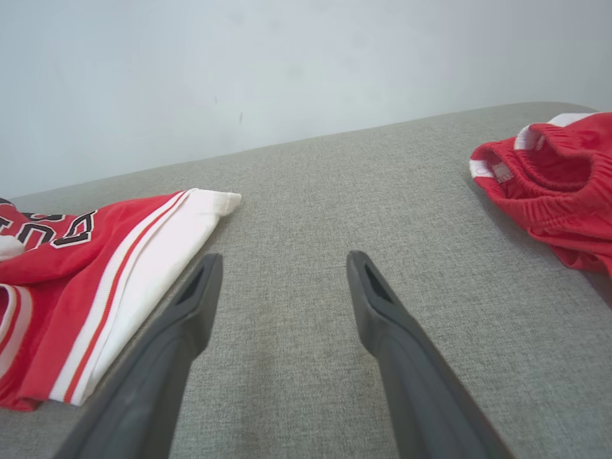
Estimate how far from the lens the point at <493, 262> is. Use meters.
0.179 m
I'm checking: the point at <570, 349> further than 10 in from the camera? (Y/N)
N
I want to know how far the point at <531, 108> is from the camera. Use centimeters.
37.5 cm
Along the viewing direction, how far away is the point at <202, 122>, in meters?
0.535 m
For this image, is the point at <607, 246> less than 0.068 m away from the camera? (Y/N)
N
